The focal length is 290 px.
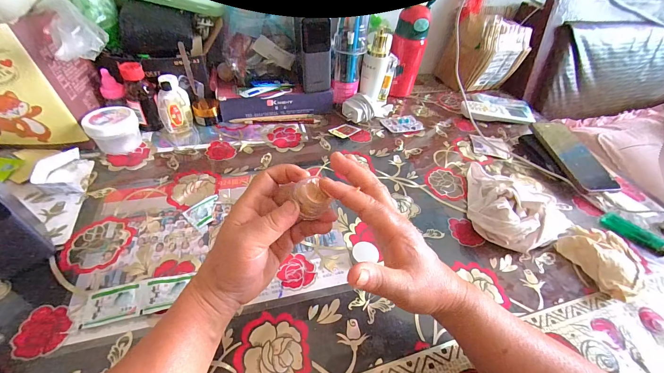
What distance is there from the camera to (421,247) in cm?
23.6

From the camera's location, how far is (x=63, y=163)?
0.409 meters

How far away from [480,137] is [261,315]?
51.5 centimetres

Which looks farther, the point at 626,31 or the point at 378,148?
the point at 626,31

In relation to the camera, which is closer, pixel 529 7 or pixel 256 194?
pixel 256 194

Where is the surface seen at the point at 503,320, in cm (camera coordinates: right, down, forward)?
(14.2, 11.1, 23.7)

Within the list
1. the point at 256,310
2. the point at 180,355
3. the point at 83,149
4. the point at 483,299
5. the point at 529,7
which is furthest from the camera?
the point at 529,7

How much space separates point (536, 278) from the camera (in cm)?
36.8

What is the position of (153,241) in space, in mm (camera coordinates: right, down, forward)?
(-220, 68, 352)

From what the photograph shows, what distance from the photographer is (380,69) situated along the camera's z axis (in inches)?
22.24

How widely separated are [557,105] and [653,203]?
35.2 cm

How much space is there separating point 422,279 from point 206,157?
1.254ft

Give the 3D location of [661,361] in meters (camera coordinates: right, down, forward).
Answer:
(0.354, 0.188, 0.308)

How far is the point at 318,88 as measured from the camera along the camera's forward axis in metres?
0.539

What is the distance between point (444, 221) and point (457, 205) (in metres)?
0.048

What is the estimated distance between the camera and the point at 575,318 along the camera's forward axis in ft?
1.090

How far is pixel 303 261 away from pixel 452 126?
439mm

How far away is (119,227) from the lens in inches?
14.16

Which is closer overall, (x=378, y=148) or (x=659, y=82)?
(x=378, y=148)

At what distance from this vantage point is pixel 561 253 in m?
0.397

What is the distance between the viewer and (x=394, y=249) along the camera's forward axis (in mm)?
227

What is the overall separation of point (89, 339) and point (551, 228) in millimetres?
554

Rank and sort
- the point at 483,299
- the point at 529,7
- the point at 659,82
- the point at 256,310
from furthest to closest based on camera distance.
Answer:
the point at 659,82, the point at 529,7, the point at 256,310, the point at 483,299
